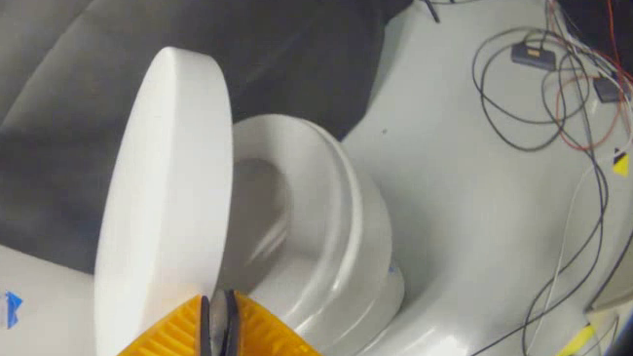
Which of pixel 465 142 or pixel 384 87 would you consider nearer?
pixel 465 142

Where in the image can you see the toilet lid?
(166, 195)

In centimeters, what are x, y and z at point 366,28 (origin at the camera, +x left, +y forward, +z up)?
(-15.5, 73.0, 42.3)

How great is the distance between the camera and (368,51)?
2.523ft

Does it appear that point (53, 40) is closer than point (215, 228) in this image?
No

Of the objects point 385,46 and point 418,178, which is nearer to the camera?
point 418,178

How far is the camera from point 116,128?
53.1cm

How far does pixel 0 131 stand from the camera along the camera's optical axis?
39.0 cm

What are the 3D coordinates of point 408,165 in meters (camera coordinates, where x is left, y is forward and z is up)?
(-0.197, 0.659, 0.030)

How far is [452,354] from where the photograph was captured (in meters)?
0.358

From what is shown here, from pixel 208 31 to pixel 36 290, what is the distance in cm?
59.7

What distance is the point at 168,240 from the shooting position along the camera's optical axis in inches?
4.98

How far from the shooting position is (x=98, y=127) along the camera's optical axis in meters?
0.510

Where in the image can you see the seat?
(311, 205)

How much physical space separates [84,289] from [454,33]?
1066 mm

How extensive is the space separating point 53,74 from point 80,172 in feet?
0.829

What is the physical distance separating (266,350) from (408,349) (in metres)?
0.418

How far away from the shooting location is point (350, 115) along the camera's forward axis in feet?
2.694

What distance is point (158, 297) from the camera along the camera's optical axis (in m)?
0.125
